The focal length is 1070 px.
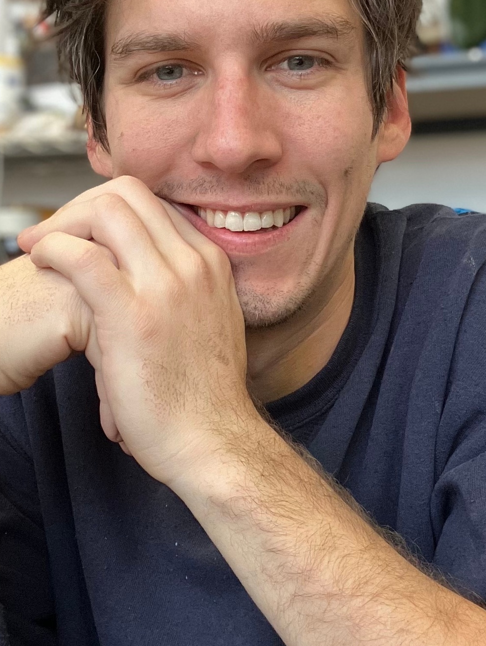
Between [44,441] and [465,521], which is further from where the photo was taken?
[44,441]

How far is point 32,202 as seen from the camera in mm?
2487

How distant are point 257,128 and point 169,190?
0.10 metres

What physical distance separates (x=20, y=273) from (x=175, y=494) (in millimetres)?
202

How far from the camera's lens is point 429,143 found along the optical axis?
224cm

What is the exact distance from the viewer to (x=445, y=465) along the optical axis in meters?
0.79

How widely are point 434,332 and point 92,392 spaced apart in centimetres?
28

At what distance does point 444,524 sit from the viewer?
0.77 m

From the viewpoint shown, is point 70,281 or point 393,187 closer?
point 70,281

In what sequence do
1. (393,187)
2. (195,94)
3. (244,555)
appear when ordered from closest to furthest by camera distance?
(244,555) → (195,94) → (393,187)

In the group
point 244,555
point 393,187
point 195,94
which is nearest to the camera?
point 244,555

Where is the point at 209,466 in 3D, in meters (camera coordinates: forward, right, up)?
(0.65, -0.02, -0.09)

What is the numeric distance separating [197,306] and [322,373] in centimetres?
19

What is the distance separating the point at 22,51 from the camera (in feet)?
7.67

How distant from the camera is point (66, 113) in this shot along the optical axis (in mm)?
2189

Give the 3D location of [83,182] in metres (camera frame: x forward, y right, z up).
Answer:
(2.44, -0.36, 0.32)

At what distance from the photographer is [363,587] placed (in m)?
0.61

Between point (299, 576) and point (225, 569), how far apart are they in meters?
0.20

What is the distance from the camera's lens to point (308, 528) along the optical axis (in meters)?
0.63

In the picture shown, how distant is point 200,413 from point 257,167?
25 centimetres

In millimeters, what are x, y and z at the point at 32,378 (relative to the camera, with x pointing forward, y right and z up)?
(749, -147, -39)

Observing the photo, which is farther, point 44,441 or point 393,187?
point 393,187

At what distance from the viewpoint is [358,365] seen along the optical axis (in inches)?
33.6
